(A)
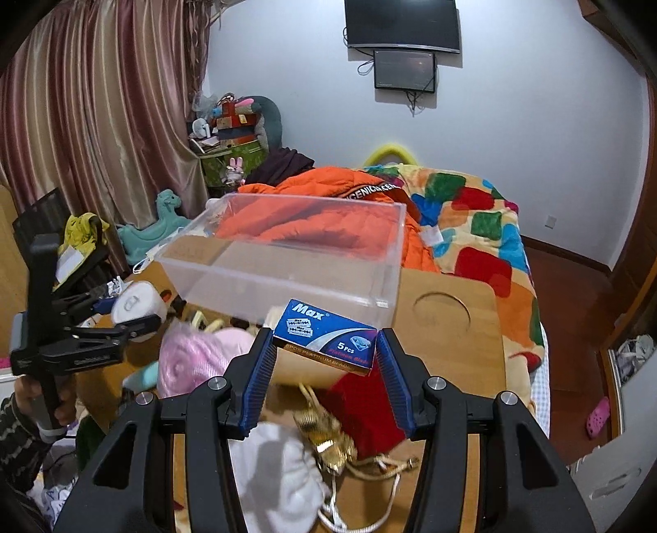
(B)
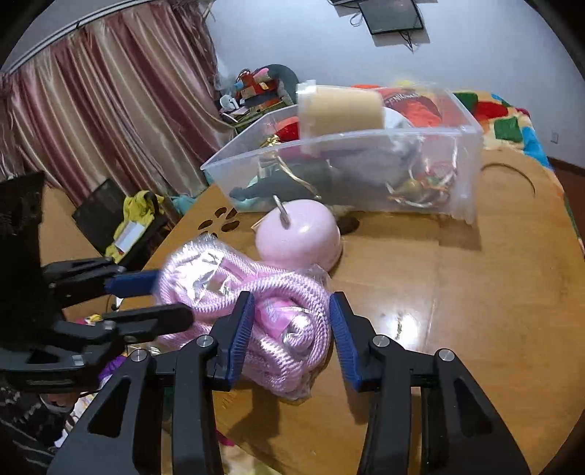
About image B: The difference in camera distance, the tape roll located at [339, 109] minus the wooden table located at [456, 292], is 3.1 centimeters.
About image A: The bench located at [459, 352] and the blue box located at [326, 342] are 17.7 centimeters apart.
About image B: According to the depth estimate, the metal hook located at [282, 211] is 15.0 centimeters from the camera.
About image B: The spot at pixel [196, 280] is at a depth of 12.9 centimeters.
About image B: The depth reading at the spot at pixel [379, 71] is 119.9 centimeters.
